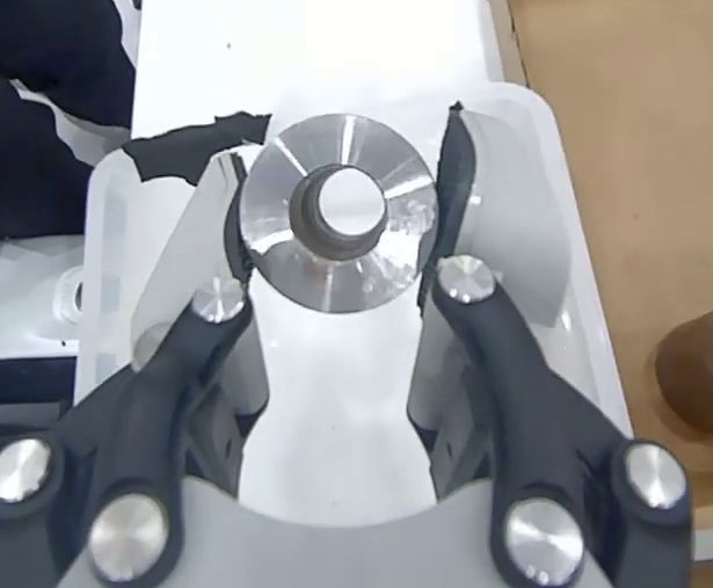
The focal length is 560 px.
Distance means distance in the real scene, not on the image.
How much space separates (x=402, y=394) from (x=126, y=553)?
0.788ft

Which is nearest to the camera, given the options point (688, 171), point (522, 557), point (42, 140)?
point (522, 557)

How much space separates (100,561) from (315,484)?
246 mm

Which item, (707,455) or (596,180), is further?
(596,180)

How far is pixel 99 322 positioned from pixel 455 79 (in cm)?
23.1

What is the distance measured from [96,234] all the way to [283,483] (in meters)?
0.152

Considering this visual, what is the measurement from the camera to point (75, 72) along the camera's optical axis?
0.587m

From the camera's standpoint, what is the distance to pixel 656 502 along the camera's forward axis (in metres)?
0.073

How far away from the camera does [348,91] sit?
329 millimetres

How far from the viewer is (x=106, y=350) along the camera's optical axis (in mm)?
235

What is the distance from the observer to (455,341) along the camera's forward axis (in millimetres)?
90

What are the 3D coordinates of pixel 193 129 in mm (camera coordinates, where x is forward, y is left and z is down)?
(231, 73, -70)

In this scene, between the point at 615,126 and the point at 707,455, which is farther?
the point at 615,126

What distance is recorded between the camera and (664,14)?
29.7 cm

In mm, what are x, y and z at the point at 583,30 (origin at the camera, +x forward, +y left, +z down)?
(305, -136, -155)

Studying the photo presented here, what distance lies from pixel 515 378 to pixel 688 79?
0.972 feet

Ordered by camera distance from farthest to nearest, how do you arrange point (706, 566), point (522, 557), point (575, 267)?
1. point (706, 566)
2. point (575, 267)
3. point (522, 557)

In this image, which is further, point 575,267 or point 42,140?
point 42,140

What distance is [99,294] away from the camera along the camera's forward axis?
0.762 feet

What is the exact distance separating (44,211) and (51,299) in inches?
3.65

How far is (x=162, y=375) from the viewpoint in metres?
0.082

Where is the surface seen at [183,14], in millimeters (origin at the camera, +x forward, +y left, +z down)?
(362, 127, -196)

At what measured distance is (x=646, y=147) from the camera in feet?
0.948
